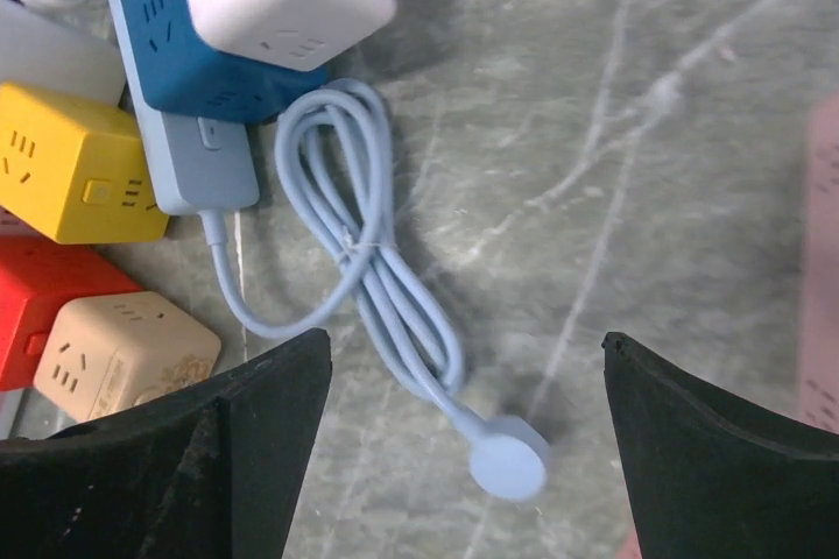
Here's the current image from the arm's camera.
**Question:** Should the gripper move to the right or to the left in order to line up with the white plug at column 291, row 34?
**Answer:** Left.

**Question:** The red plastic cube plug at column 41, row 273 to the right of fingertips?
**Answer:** No.

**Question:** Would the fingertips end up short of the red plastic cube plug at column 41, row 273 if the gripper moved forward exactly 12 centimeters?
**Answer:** No.

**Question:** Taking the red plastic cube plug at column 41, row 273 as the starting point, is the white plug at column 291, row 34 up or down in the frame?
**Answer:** Up.

